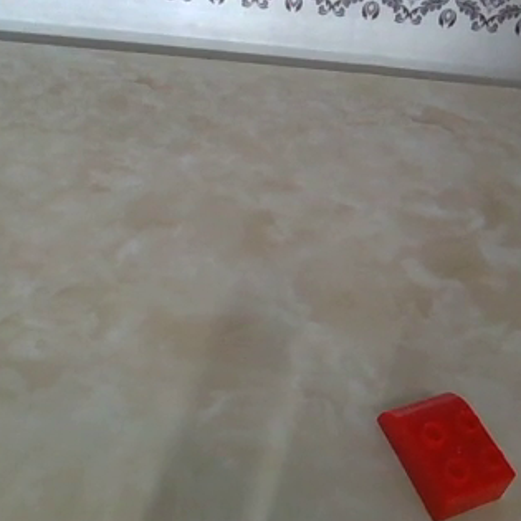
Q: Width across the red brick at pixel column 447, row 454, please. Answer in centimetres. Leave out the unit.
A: 3.5
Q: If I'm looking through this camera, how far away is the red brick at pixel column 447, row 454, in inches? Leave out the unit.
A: 9.8
